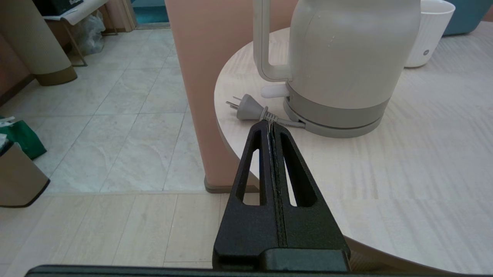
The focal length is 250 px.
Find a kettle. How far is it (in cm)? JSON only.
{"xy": [353, 35], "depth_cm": 24.7}
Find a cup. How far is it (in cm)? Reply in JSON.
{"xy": [426, 40], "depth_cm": 42.5}
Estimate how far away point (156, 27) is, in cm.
254.5
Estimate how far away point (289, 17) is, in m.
0.642
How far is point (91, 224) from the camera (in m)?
1.068
